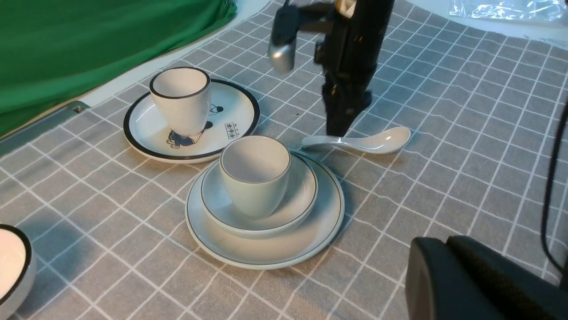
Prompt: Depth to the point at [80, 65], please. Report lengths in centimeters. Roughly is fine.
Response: 63

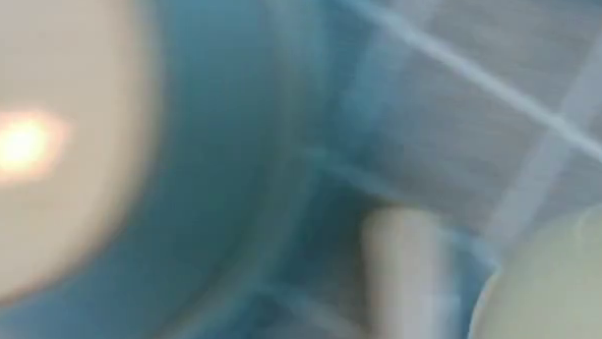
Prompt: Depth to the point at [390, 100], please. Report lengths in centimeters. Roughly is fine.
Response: 24

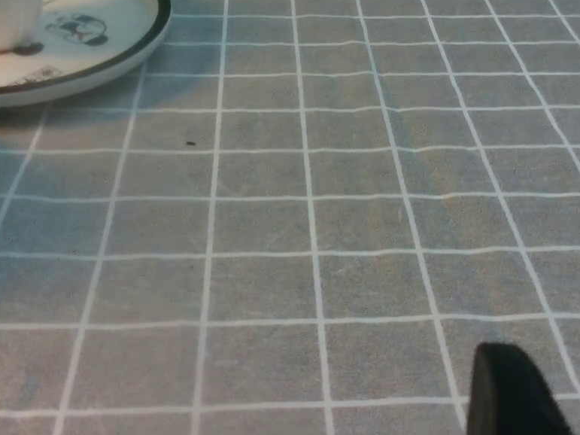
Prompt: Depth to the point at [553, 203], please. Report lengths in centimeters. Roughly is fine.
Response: 34

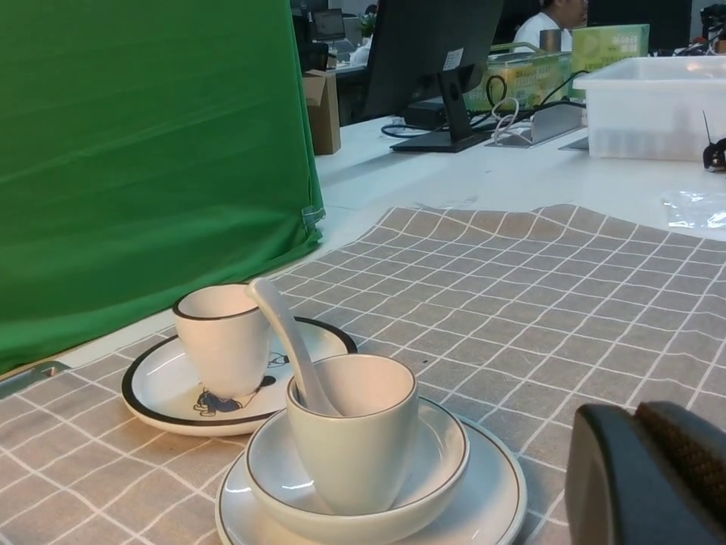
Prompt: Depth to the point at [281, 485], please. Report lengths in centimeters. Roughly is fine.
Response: 40

